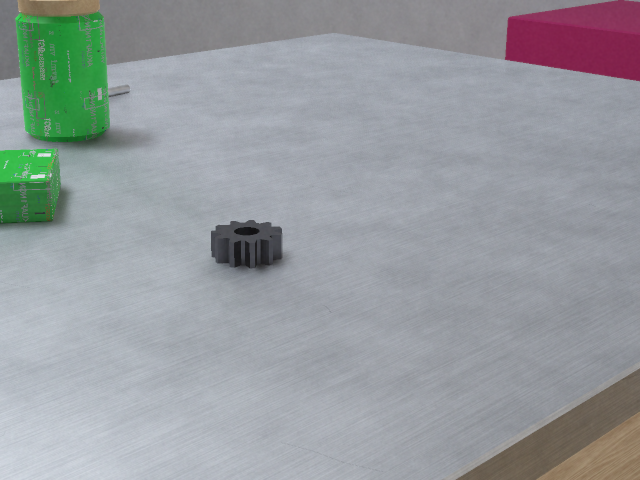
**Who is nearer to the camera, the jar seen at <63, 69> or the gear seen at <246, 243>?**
gear

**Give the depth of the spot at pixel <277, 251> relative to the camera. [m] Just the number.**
0.656

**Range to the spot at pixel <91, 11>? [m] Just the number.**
0.905

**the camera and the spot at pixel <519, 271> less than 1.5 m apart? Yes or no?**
yes

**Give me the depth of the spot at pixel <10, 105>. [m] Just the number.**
1.062

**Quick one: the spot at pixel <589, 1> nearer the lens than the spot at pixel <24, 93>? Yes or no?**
no

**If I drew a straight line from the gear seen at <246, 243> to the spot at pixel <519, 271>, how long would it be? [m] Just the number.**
0.165

